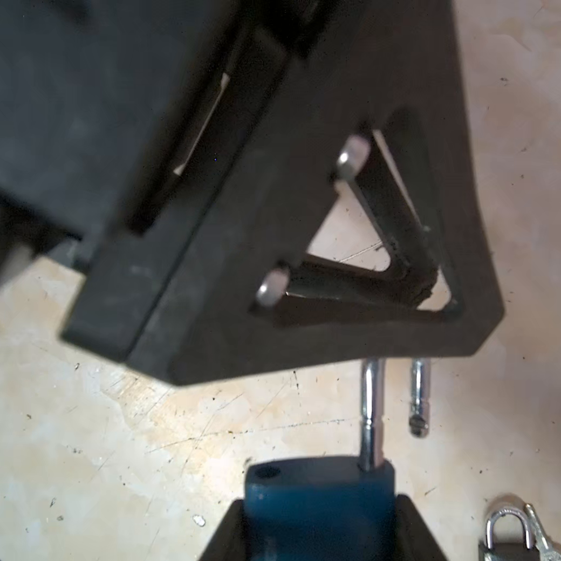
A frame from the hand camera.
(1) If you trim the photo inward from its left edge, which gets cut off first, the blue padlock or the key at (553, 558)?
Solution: the blue padlock
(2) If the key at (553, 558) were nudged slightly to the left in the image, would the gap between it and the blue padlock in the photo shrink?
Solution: yes
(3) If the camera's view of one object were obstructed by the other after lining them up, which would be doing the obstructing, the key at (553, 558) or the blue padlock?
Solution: the blue padlock
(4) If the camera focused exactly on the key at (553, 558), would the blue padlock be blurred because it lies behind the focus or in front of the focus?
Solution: in front of the focus
